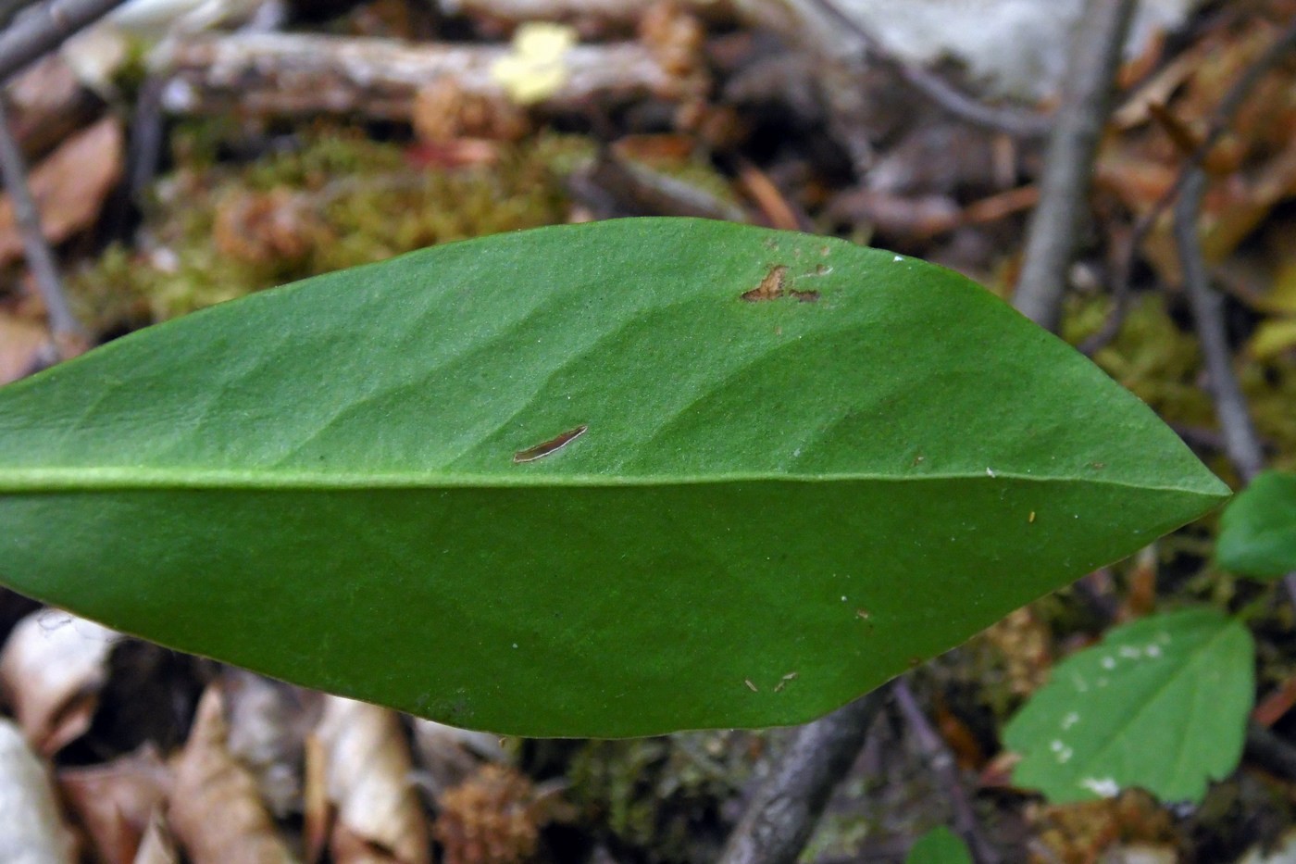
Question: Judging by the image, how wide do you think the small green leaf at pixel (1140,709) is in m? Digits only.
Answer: 0.018

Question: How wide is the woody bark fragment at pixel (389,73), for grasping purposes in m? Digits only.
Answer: 0.011

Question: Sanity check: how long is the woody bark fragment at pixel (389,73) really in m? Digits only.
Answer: 0.080

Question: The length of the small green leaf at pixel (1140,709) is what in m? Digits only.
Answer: 0.026

